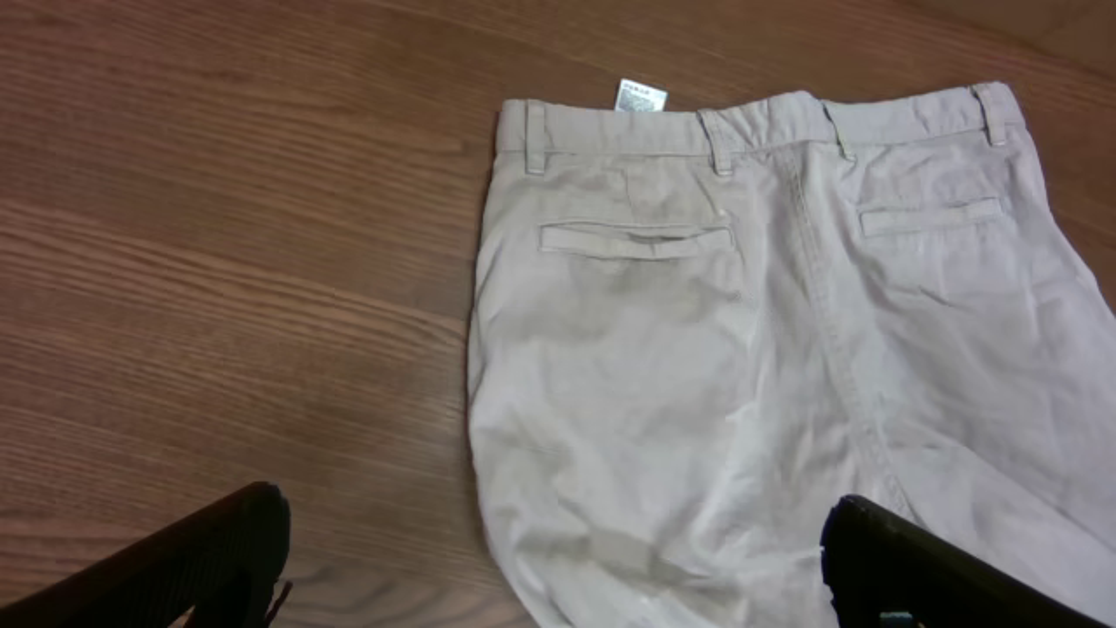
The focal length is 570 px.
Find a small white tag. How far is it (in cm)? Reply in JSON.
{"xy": [637, 96], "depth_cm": 43.0}
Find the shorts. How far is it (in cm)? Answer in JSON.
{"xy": [792, 316], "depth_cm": 42.3}
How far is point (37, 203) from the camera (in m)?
0.339
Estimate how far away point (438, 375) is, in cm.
36.6
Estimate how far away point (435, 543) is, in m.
0.349
